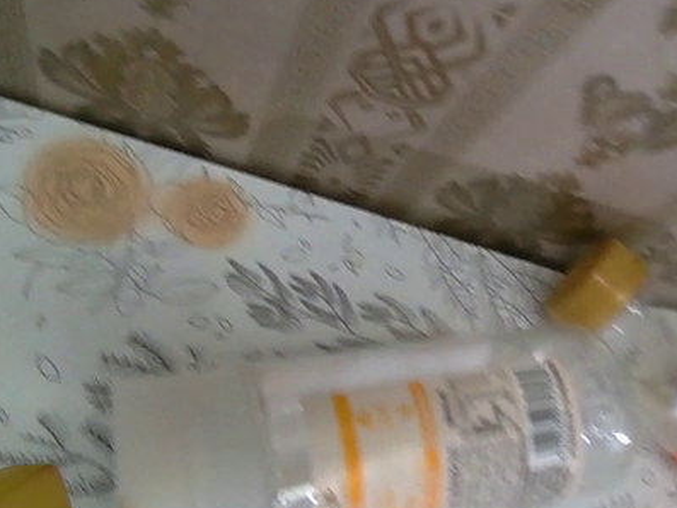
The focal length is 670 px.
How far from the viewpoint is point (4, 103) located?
23.5 centimetres

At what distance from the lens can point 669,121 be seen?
19.1cm

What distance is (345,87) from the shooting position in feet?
0.67

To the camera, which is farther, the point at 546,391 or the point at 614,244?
the point at 614,244

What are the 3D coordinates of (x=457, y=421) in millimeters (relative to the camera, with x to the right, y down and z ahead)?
(33, 47, 183)

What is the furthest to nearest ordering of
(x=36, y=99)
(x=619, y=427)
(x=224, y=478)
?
(x=36, y=99) > (x=619, y=427) > (x=224, y=478)

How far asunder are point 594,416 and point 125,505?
137 mm

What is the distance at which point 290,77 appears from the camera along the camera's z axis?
8.03 inches

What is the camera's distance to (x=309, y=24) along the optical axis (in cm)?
18.2

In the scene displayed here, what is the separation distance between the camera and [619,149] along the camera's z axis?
0.681ft

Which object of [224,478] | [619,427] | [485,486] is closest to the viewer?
[224,478]

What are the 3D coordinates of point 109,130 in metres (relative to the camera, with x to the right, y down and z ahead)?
(-0.083, -0.045, 0.248)

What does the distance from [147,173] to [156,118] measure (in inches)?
0.77

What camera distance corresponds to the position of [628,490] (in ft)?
0.84

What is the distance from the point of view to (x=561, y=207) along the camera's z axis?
24.5cm

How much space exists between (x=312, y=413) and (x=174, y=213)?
10.0cm

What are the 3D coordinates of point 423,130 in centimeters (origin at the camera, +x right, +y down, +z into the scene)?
(2.8, -4.1, 21.6)

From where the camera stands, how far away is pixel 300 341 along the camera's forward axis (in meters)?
0.24

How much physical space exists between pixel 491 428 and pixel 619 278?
0.290ft

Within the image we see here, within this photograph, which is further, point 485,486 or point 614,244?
point 614,244

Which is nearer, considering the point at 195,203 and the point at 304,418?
the point at 304,418

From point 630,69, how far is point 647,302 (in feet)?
0.38
